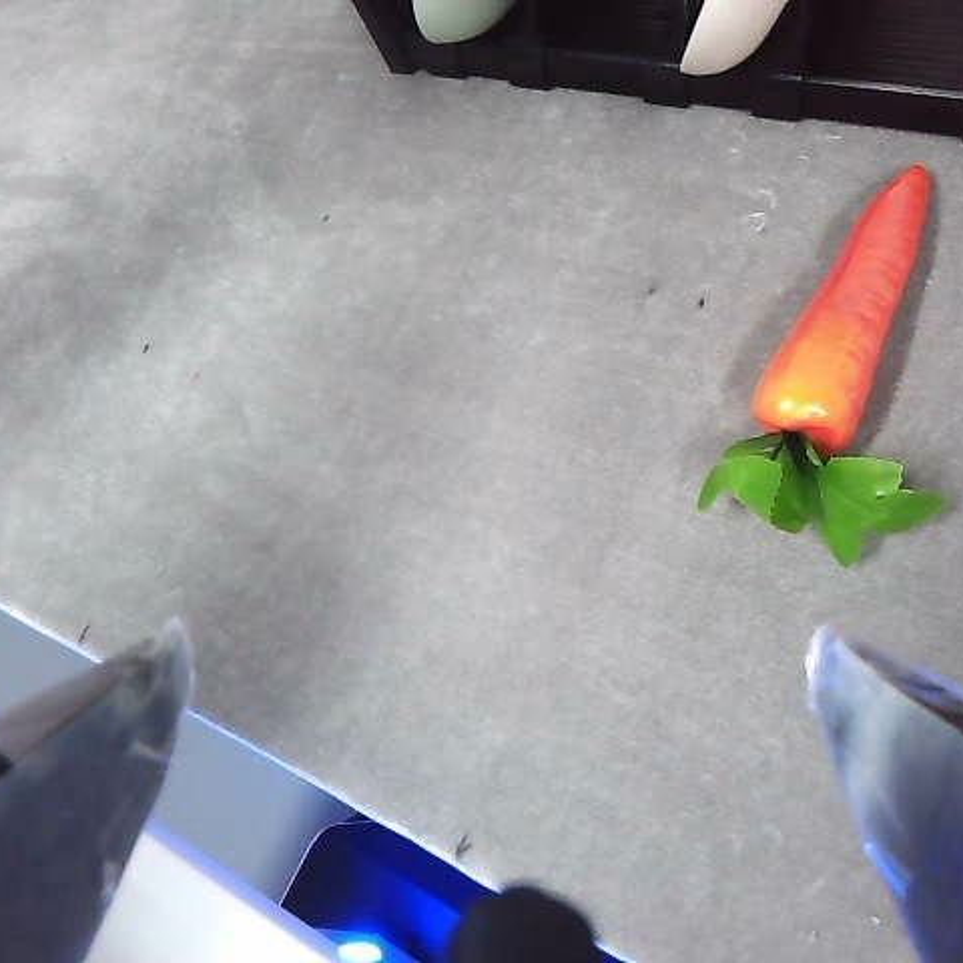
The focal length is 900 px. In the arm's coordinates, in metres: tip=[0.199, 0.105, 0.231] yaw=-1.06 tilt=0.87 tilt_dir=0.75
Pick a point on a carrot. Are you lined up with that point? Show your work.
Carrot: at (815, 386)
Where the gripper would land if lowered straight down: (672, 819)
Gap right in the picture ≈ 0.069 m
Gap up in the picture ≈ 0.144 m
Picture right, in the arm's axes = (cos(yaw), sin(yaw)) = (cos(-1.06), sin(-1.06)) = (0.489, -0.872)
Picture up, in the arm's axes = (-sin(yaw), cos(yaw)) = (0.872, 0.489)
Move = gap right · picture right + gap up · picture up = 0.069 · (0.489, -0.872) + 0.144 · (0.872, 0.489) = (0.159, 0.010) m
Goal = tip + move = (0.199, 0.105) + (0.159, 0.010) = (0.358, 0.115) m
Length of the move = √(0.159² + 0.010²) = 0.159 m
Lined up (within 0.02 m)? 0.159 ≥ 0.02, so no
